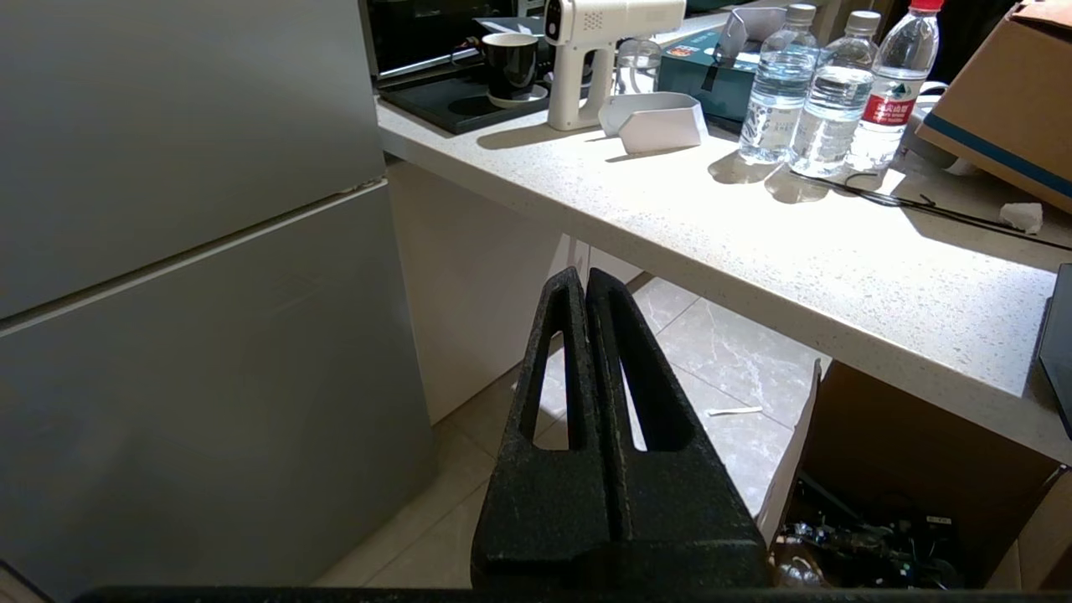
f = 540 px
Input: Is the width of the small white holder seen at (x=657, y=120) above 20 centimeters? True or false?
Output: False
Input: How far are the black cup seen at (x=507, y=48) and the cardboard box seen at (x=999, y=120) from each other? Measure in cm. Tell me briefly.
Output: Approximately 61.8 centimeters.
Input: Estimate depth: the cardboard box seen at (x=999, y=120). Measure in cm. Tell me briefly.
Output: The depth is 57.9 centimeters.
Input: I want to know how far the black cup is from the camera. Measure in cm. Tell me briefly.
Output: I'd estimate 80.8 centimeters.
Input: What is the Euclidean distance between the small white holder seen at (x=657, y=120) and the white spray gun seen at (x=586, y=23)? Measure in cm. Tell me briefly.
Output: Roughly 15.9 centimeters in a straight line.
